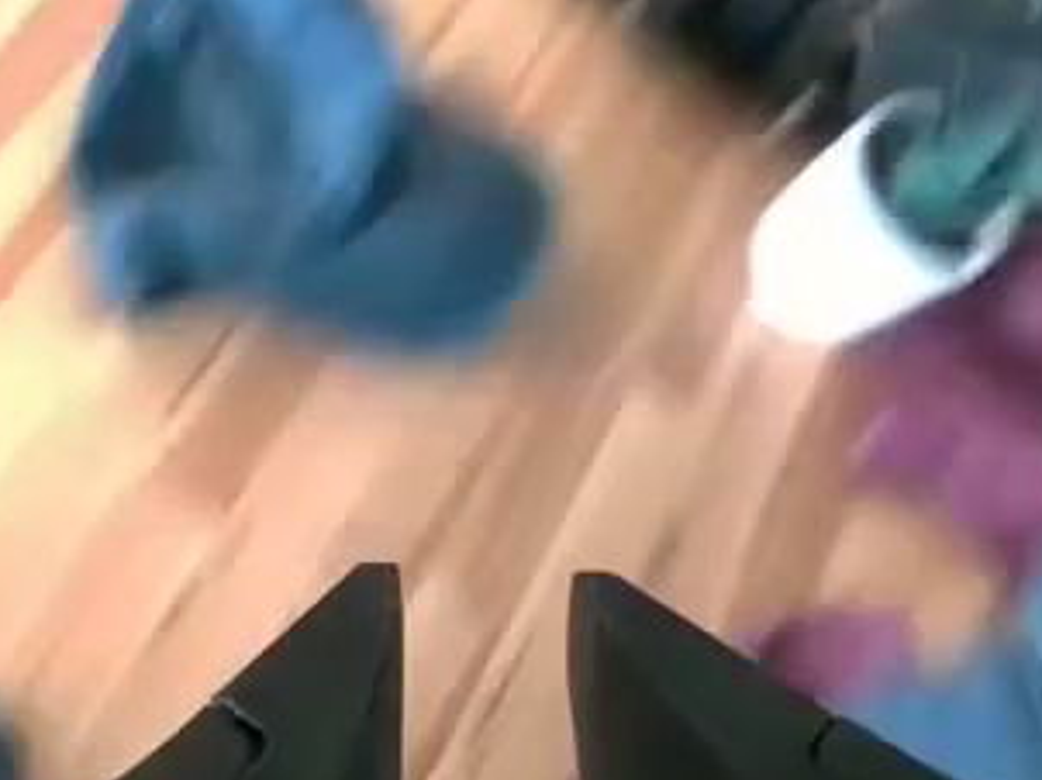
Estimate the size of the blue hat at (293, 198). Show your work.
Physical span ≈ 20.3 cm
Endpoints: (120, 25), (437, 342)
Apparent span = √((437 − 120)² + (342 − 25)²) = 448 px
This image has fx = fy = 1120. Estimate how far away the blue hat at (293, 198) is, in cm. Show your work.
Depth = focal length × physical span / apparent span = 1120 × 20.3 / 448 = 50.8 cm
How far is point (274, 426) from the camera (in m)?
0.50
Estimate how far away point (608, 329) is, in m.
0.56
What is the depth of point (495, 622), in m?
0.50
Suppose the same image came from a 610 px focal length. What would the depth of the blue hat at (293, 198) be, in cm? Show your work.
Depth = focal length × physical span / apparent span = 610 × 20.3 / 448 = 27.6 cm
